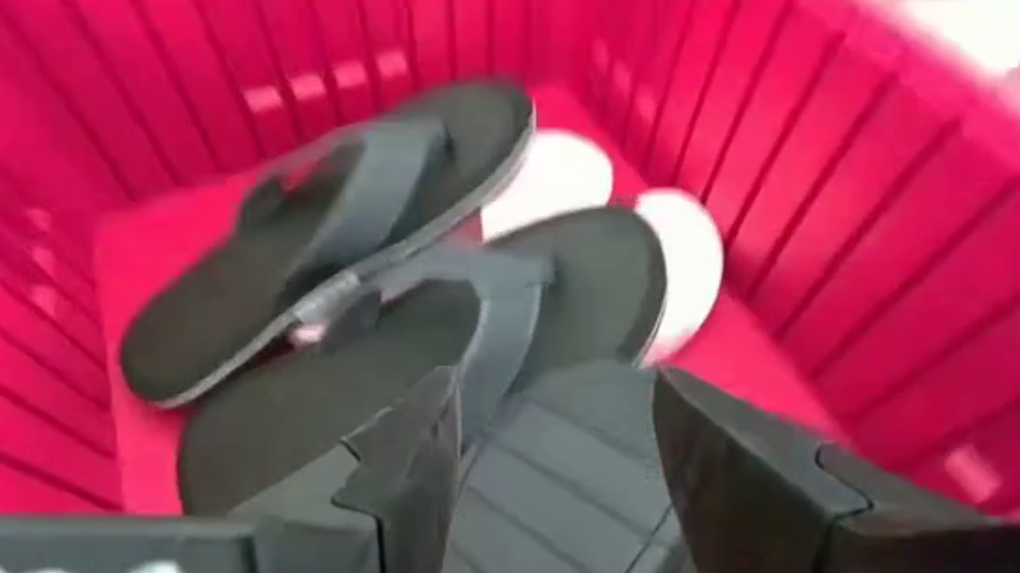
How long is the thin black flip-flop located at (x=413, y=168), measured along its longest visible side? Probably 0.281 meters.
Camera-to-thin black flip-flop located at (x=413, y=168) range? Its depth is about 0.325 meters.
